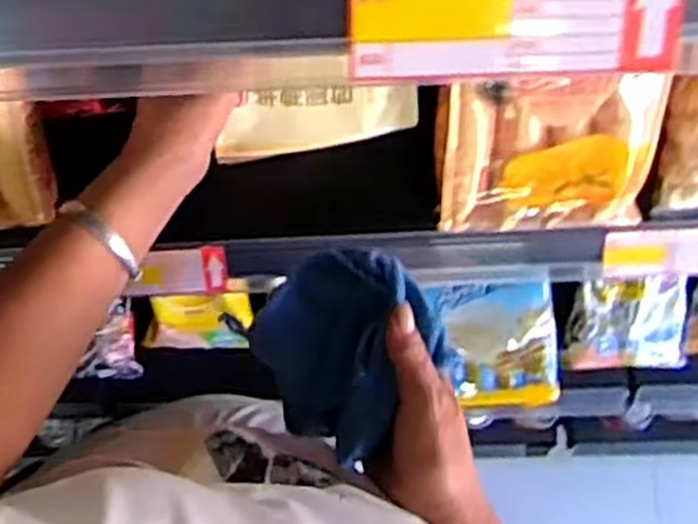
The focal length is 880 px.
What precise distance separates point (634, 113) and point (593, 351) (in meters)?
0.644

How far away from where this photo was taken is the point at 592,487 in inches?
63.77

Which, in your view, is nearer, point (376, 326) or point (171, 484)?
point (171, 484)

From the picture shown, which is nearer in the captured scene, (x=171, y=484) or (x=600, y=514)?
(x=171, y=484)

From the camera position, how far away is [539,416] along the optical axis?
133.6 centimetres

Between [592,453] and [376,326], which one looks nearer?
[376,326]

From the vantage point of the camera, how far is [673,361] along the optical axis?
1.155m

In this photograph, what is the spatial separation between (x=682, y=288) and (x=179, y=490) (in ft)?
2.995

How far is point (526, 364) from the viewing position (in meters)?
1.113

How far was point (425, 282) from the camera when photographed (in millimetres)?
1082

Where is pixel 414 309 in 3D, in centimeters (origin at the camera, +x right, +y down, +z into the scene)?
(3.9, 2.8, 52.5)

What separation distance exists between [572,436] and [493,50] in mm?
1342

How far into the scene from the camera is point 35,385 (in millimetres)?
489

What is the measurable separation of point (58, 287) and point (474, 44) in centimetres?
32.8

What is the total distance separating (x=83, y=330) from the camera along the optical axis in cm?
51.4

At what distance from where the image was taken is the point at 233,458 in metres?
0.476

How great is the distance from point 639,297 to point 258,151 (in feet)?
2.235

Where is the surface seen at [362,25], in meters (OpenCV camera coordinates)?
(0.004, -0.066, 0.246)

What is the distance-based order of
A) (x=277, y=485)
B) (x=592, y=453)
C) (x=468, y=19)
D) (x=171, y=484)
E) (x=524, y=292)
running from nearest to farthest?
1. (x=468, y=19)
2. (x=171, y=484)
3. (x=277, y=485)
4. (x=524, y=292)
5. (x=592, y=453)

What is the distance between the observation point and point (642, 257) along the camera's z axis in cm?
64.7

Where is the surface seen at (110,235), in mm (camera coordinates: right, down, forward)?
(-141, -16, 516)

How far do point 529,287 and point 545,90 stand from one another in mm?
594

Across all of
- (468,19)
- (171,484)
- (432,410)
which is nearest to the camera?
(468,19)
